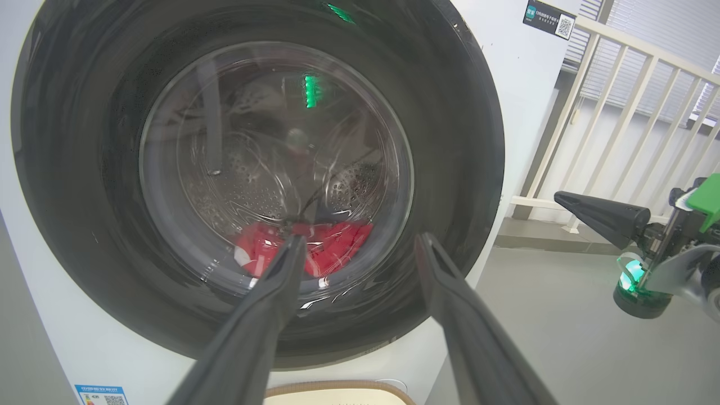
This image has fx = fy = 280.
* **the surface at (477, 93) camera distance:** 26 cm
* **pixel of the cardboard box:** not in the image
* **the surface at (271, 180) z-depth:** 38 cm
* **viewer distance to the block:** not in this picture
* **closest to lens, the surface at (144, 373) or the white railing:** the surface at (144, 373)
